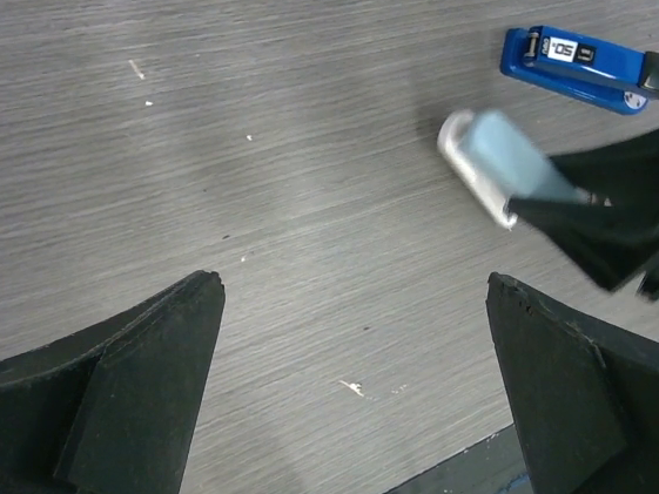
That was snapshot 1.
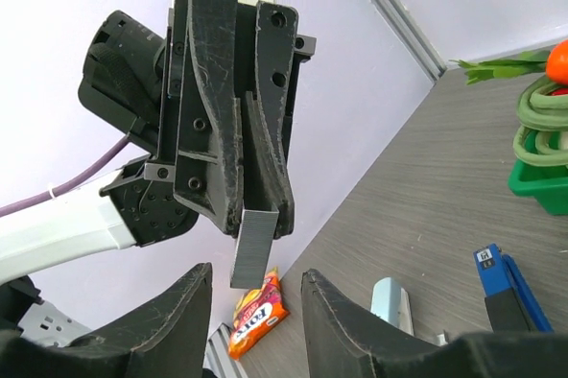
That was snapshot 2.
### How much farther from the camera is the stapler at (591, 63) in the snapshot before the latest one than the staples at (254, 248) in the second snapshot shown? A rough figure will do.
17 cm

